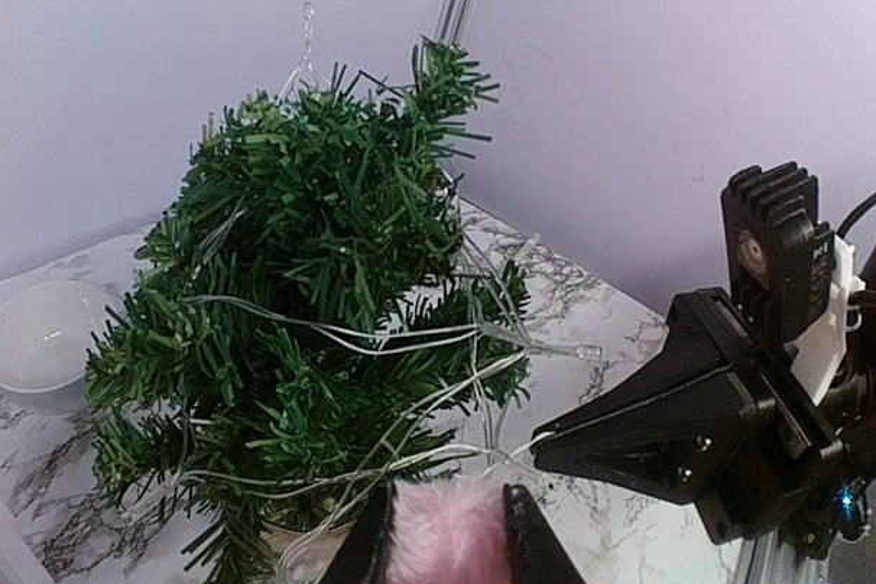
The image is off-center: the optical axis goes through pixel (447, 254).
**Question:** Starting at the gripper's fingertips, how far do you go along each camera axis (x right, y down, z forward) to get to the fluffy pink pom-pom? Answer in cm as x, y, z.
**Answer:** (-0.1, -0.6, -1.6)

